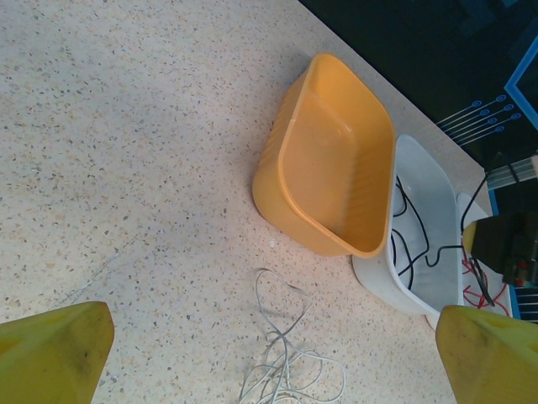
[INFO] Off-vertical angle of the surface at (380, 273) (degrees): 13 degrees
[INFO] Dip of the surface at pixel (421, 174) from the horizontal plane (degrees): 83 degrees
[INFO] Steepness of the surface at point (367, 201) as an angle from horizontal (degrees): 85 degrees
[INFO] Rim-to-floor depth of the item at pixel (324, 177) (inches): 2.5 inches
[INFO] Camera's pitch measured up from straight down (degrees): 42 degrees
